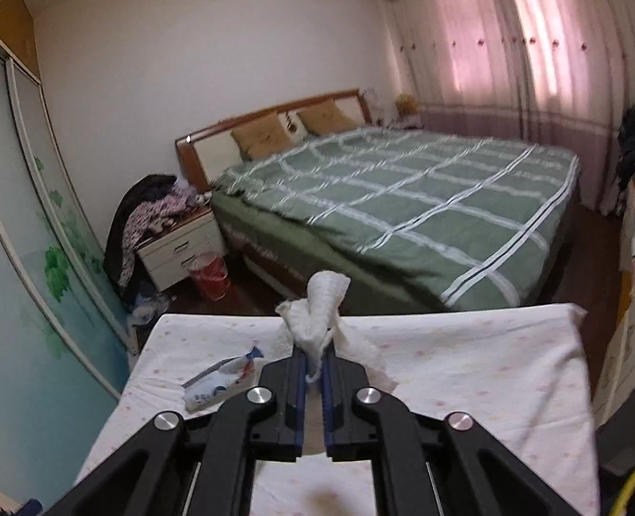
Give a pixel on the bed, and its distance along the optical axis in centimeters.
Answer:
(401, 201), 114.2 centimeters

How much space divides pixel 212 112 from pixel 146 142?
0.580 meters

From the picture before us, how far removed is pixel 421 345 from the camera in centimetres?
32.1

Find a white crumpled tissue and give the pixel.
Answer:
(322, 307)

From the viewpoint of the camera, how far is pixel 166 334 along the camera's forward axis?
0.431 meters

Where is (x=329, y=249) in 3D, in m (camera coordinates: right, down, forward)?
(0.043, -0.030, 1.042)

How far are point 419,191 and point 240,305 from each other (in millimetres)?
1200

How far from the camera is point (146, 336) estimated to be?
1689mm

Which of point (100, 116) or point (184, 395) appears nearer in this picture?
point (184, 395)

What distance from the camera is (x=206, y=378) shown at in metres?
0.339

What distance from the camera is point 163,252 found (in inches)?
69.66

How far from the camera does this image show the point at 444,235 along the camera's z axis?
2.806 feet

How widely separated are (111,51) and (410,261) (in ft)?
8.228

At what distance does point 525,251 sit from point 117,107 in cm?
254.1

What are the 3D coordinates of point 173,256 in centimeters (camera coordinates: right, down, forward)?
(-96.7, -1.6, 182.2)

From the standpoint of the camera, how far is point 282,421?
73 mm

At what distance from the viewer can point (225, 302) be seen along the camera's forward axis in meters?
1.796

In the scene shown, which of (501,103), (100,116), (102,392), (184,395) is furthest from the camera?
(501,103)

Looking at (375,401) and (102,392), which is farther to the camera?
(102,392)
